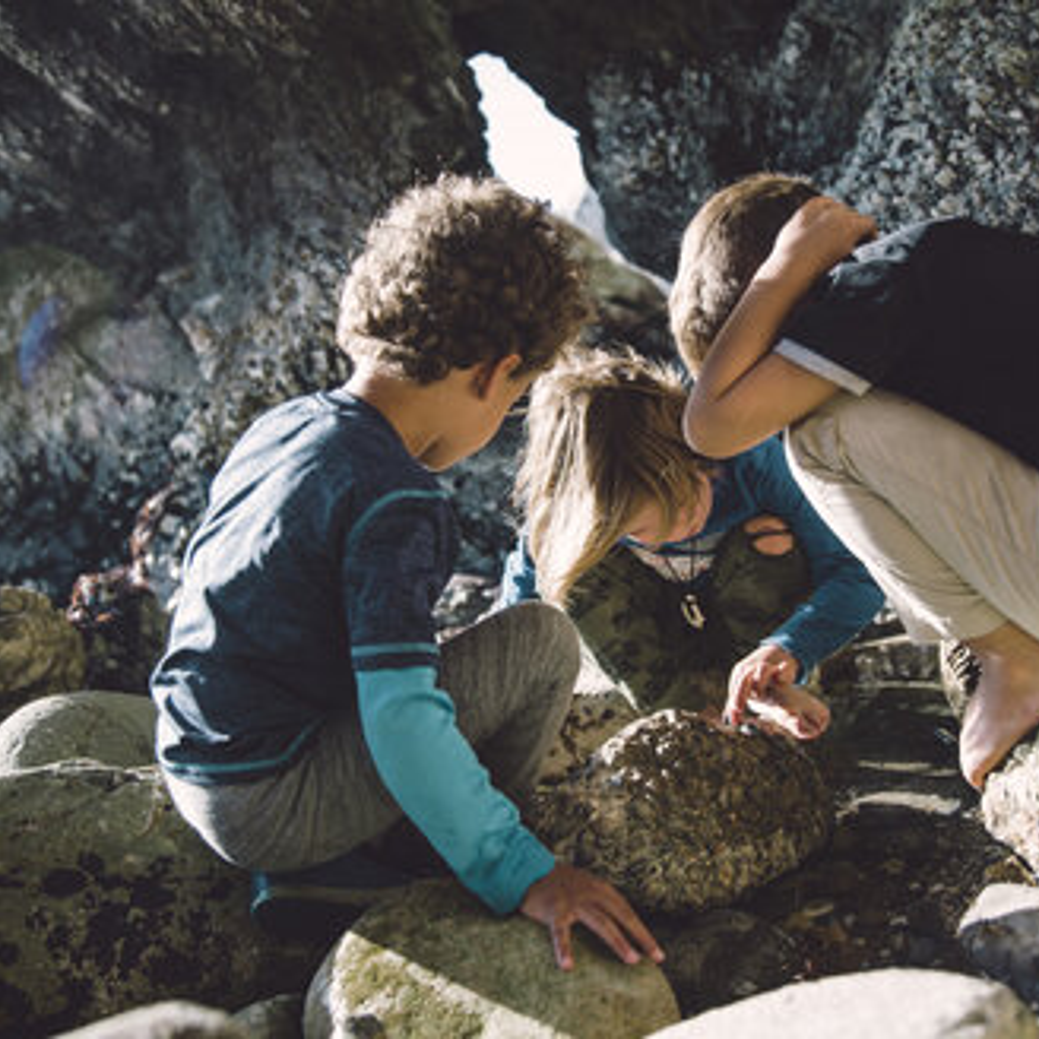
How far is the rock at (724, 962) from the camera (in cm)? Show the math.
Opposite edges: (667, 980), (797, 942)
Physical span ≈ 29.4 cm
Span in the image = √((797 - 667)² + (980 - 942)²) = 135 px
Focal length ≈ 970 px
Depth = focal length · physical span / span in the image = 970 · 29.4 / 135 = 211.2 cm
